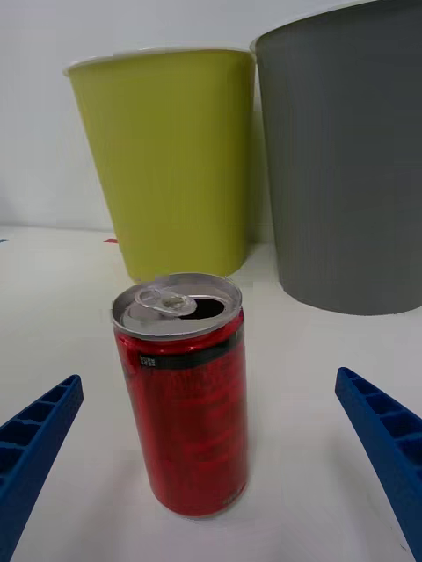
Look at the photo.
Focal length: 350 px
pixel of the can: x=182, y=392
